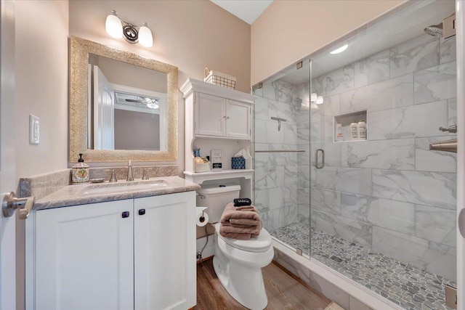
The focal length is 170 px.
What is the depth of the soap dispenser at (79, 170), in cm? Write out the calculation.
Edges: (80, 153), (80, 183)
True span ~ 21.5 cm
Span in the image = 183 - 153 = 30 px
Depth = focal length * true span / span in the image = 170 * 21.5 / 30 = 121.8 cm
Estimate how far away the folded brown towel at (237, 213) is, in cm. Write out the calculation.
Edges: (221, 214), (260, 218)
True span ~ 29.3 cm
Span in the image = sqrt((260 - 221)**2 + (218 - 214)**2) = 39 px
Depth = focal length * true span / span in the image = 170 * 29.3 / 39 = 127.7 cm
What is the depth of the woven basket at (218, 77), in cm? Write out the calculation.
Edges: (204, 74), (235, 83)
True span ~ 34.0 cm
Span in the image = sqrt((235 - 204)**2 + (83 - 74)**2) = 32 px
Depth = focal length * true span / span in the image = 170 * 34.0 / 32 = 180.6 cm
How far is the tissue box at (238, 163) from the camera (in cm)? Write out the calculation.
Edges: (231, 162), (245, 162)
True span ~ 16.5 cm
Span in the image = 245 - 231 = 14 px
Depth = focal length * true span / span in the image = 170 * 16.5 / 14 = 200.4 cm
